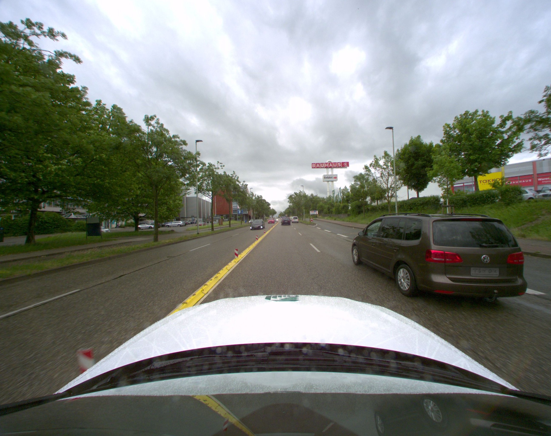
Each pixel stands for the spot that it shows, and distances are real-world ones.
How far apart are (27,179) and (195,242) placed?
10.1 metres

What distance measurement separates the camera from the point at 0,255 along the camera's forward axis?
12.1 m

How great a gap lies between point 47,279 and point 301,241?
36.1 feet

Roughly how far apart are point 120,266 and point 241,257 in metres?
4.66

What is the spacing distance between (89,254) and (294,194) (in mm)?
56730

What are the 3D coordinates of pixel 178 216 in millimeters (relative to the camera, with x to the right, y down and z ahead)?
(-14841, -43, 30216)

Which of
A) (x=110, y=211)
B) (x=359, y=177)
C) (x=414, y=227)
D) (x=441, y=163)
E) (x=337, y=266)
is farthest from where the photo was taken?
(x=359, y=177)

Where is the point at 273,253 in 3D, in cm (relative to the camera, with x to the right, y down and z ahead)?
(-25, 158, 901)

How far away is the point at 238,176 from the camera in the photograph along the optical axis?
125 ft

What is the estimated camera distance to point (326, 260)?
24.0 feet

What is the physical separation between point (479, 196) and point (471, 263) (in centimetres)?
1934

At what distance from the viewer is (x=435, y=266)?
10.7ft

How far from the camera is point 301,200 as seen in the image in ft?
174

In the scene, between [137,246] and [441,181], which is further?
[441,181]

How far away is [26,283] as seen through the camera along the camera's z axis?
6.13m

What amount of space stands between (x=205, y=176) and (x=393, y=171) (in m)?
22.3

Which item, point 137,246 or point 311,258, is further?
point 137,246

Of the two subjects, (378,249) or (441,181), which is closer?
(378,249)

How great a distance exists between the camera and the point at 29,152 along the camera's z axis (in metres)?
7.35

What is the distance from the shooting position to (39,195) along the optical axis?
13.4 m

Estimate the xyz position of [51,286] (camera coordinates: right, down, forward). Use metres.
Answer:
(-6.11, 1.84, 5.54)

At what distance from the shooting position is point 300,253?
8705 mm

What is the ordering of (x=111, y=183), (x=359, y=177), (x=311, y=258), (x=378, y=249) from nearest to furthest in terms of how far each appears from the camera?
1. (x=378, y=249)
2. (x=311, y=258)
3. (x=111, y=183)
4. (x=359, y=177)
